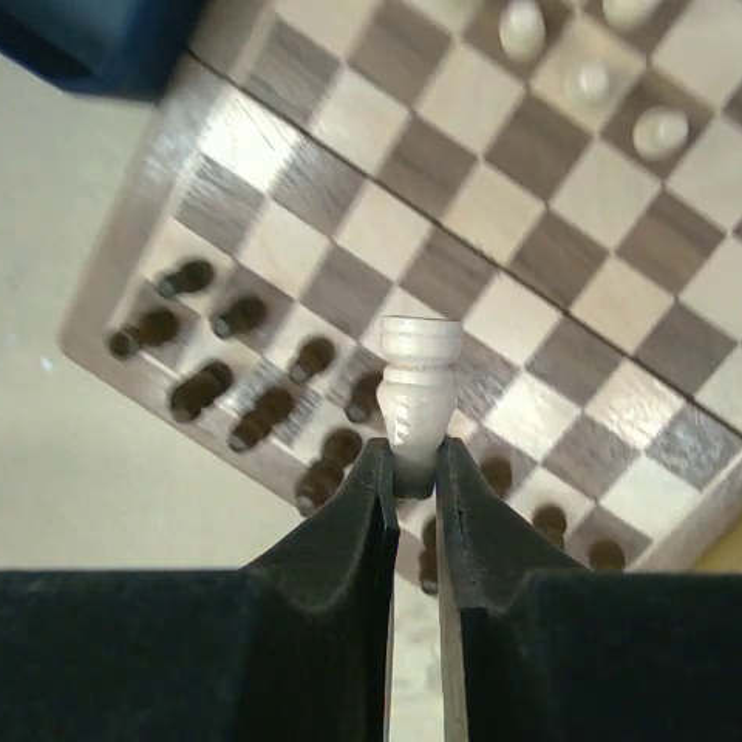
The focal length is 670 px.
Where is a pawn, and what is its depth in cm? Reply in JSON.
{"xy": [153, 331], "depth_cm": 27.8}
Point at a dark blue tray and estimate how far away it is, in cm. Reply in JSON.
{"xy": [125, 34], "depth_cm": 22.7}
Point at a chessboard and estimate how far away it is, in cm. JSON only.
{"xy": [385, 173], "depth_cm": 25.7}
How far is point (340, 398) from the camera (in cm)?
28.9
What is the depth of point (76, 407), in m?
0.34
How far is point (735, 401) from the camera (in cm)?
26.6
